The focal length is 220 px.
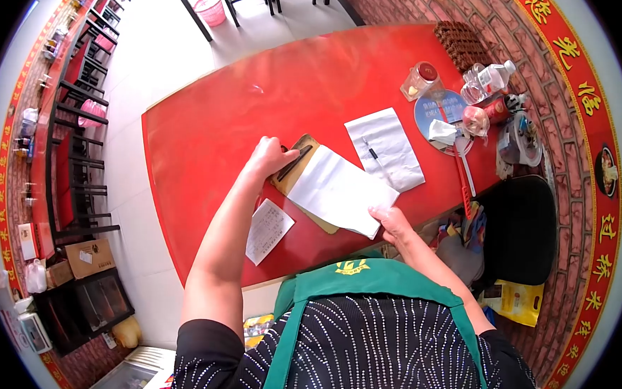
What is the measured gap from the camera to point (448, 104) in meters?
0.520

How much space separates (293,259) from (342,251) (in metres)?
0.120

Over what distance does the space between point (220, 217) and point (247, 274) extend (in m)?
0.248

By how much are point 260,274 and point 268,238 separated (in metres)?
0.095

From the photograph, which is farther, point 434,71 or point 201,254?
point 434,71

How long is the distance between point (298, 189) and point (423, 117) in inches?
15.43

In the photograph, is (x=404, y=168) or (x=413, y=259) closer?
(x=413, y=259)

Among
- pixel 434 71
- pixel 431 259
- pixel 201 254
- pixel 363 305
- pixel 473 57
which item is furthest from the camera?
pixel 473 57

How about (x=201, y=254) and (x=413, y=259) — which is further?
(x=413, y=259)

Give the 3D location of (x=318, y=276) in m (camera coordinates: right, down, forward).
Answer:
(0.011, 0.126, 0.320)

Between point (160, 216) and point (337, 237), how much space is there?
0.499 meters

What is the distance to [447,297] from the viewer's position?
0.649 feet

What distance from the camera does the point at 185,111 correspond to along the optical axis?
0.509m

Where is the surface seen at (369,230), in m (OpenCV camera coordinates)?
(0.124, 0.076, 0.444)

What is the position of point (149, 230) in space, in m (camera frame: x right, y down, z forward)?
(-0.934, 0.214, 0.995)

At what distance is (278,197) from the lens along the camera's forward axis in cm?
51.3

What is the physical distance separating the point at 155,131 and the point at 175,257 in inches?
14.73

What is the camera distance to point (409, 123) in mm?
514

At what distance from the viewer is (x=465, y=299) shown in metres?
0.279

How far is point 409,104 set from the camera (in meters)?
0.515

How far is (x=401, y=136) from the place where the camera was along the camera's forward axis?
512mm

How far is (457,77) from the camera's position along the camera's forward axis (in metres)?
0.587

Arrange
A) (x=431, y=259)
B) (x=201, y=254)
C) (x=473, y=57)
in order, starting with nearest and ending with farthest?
1. (x=201, y=254)
2. (x=431, y=259)
3. (x=473, y=57)
